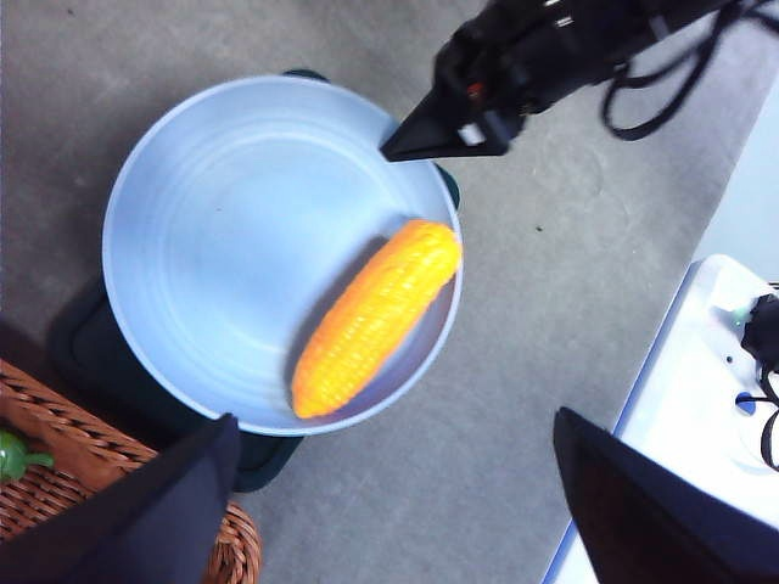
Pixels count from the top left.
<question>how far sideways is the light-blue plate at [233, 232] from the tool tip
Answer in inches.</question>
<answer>4 in to the left</answer>
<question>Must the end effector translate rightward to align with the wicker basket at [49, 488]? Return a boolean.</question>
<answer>false</answer>
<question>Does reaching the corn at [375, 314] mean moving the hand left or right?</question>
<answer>left</answer>
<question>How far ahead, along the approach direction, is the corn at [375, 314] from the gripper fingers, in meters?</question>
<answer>approximately 0.21 m</answer>
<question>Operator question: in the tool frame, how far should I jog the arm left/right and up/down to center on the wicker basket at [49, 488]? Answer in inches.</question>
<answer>8 in to the left and 6 in down</answer>
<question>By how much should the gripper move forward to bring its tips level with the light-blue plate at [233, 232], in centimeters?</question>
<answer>approximately 25 cm</answer>
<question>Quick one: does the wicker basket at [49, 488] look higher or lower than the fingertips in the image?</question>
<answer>lower</answer>
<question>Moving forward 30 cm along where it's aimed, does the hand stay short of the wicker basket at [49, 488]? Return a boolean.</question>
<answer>false</answer>
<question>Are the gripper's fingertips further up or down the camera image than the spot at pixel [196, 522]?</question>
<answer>up</answer>
